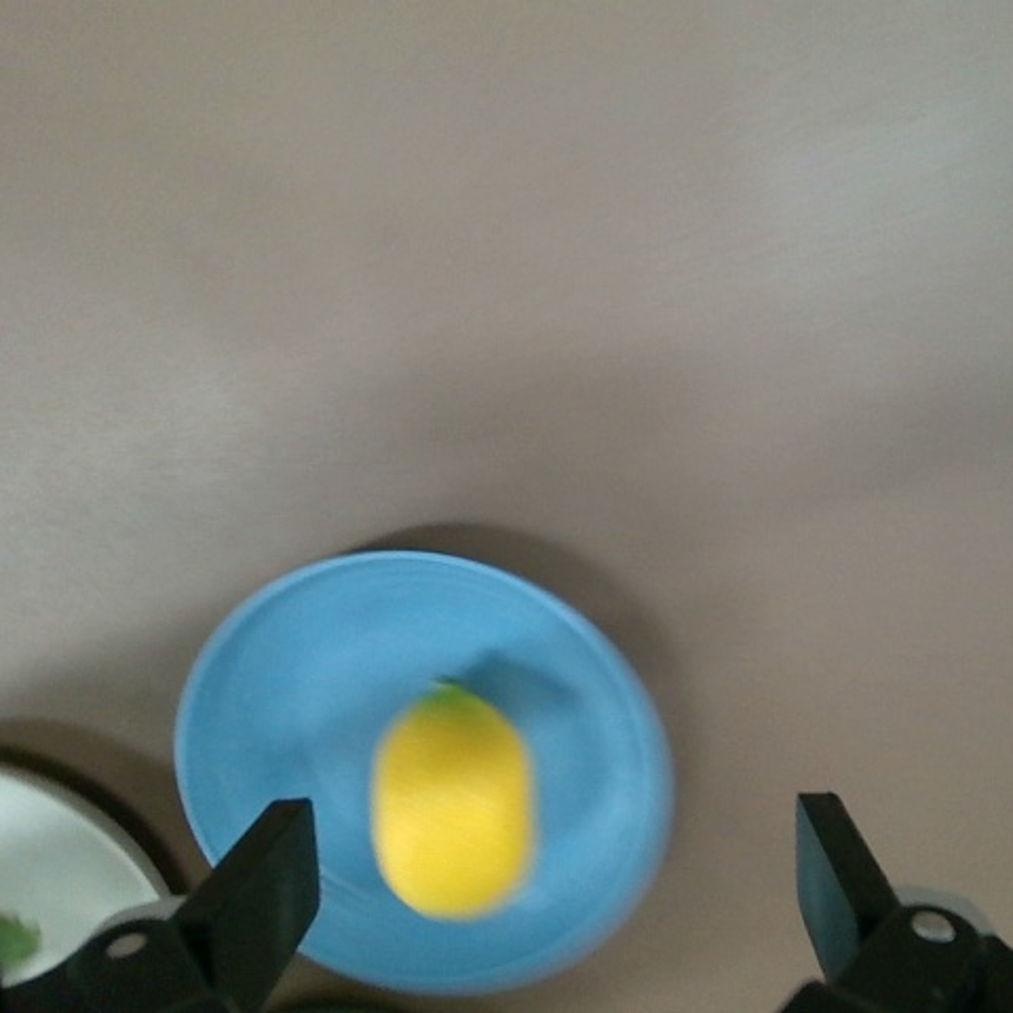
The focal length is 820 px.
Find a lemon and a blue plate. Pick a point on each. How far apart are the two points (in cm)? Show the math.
Lemon: at (454, 828), depth ≈ 29.3 cm
Blue plate: at (334, 648), depth ≈ 33.5 cm
Difference across the image ≈ 8.1 cm
Depth difference = 33.5 - 29.3 = 4.2 cm
Straight-line distance = sqrt(difference across the image^2 + depth difference^2) = sqrt(8.1^2 + 4.2^2) = 9.1 cm
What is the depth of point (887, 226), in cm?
29.5
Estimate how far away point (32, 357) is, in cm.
32.5
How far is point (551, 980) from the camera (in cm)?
37.7
